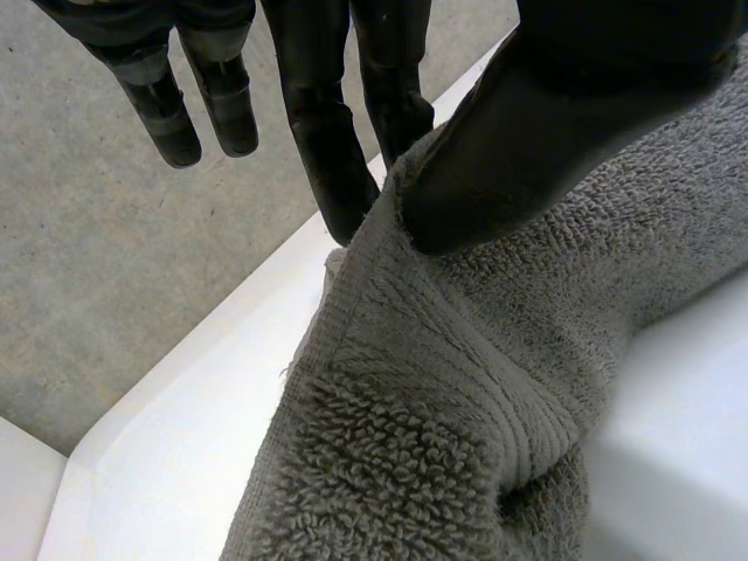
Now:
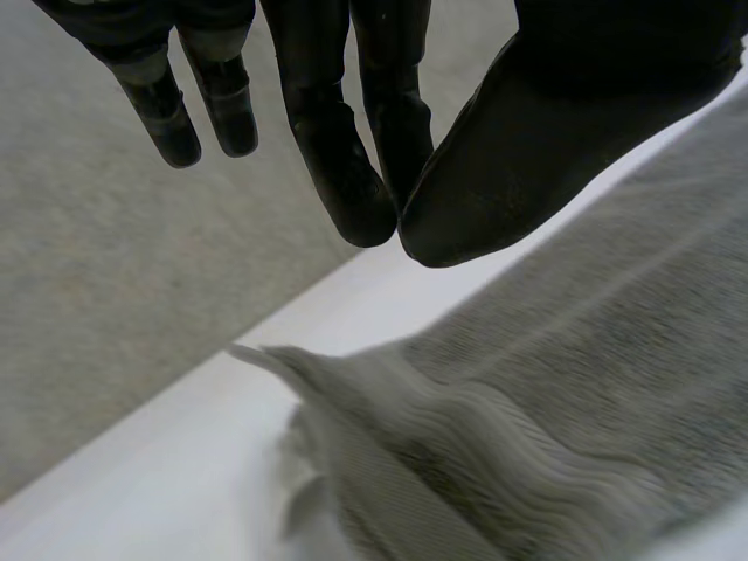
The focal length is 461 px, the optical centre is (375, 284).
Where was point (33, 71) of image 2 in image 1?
[50, 33]
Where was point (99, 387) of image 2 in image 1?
[167, 307]
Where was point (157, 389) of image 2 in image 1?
[213, 304]
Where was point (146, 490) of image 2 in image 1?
[230, 367]
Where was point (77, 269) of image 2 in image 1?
[128, 210]
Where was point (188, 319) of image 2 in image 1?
[228, 242]
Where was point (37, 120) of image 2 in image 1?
[65, 80]
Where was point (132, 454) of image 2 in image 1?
[209, 350]
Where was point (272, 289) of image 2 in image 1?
[295, 206]
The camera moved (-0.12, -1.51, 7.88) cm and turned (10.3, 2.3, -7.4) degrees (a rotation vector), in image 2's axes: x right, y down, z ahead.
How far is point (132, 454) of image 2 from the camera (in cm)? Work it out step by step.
In image 1: (209, 350)
Lens distortion: small
Without the rotation = (209, 350) rotated by (-10.3, -2.3, 7.4) degrees = (168, 414)
Parallax in y = 414 − 454 = -40 px
Pixels from centre = 414 − 284 = 130 px
Depth = (focal length × move down − pixels from centre × move ahead) ÷ parallax = (461 × (-1.51) − 130 × 7.88) ÷ (-40) = (-696.11 − 1024.4) ÷ (-40) = -1720.51 ÷ (-40) = 43.0 cm
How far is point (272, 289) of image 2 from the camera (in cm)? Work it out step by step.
In image 1: (295, 206)
Lens distortion: small
Without the rotation = (295, 206) rotated by (-10.3, -2.3, 7.4) degrees = (283, 278)
Parallax in x = 283 − 272 = 11 px
Pixels from centre = 283 − 375 = -92 px
Depth = (focal length × move right − pixels from centre × move ahead) ÷ parallax = (461 × (-0.12) − (-92) × 7.88) ÷ 11 = (-55.32 − (-724.96)) ÷ 11 = 669.64 ÷ 11 = 60.9 cm
